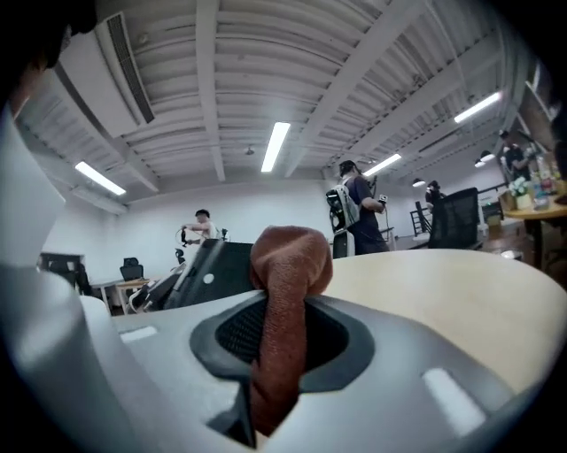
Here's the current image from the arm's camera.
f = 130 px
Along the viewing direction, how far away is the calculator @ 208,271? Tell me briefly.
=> 15 cm from the camera.
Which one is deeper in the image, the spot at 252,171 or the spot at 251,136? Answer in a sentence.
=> My answer is the spot at 252,171.
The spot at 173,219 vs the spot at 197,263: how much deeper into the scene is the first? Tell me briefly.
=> Around 262 cm, I think.
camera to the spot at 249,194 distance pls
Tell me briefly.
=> Estimated at 350 cm.
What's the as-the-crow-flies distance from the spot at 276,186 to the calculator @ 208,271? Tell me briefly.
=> roughly 383 cm
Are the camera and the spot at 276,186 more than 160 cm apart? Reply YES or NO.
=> YES
